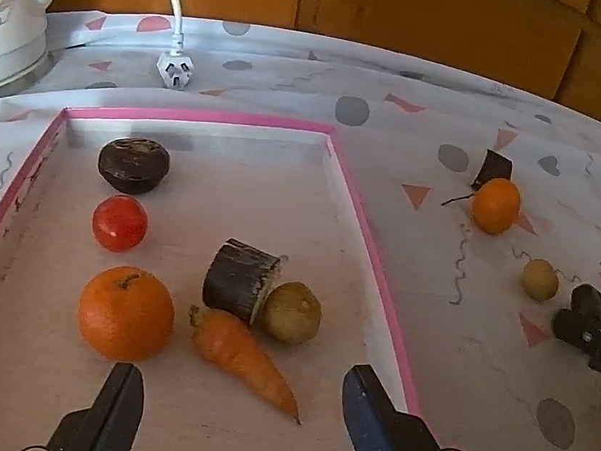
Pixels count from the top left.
An instruction says 'move ___ from the dark round fruit seen at column 134, row 166 to reach the yellowish small fruit seen at column 292, row 313' in the camera's view. Which word would make it wrong, left or right? left
If the carrot slid into the tomato seen at column 119, row 223, which way would the tomato seen at column 119, row 223 get knocked from the camera's view, right or left? left
If a cloth were dragged sideways across the view toward the left, which would be the final one it met, the carrot or the dark round fruit seen at column 134, row 166? the dark round fruit
If a divider were set up midway between the yellowish small fruit seen at column 292, row 313 and the tomato seen at column 119, row 223, which compartment would the yellowish small fruit seen at column 292, row 313 end up in, from the camera's view: right or left? right
If you pan a magnifier upward starting at the photo's bottom edge, which of the carrot or the tomato seen at column 119, row 223 does it pass over first? the carrot
Reading the image from its top edge downward, does the tomato seen at column 119, row 223 come after the carrot? no
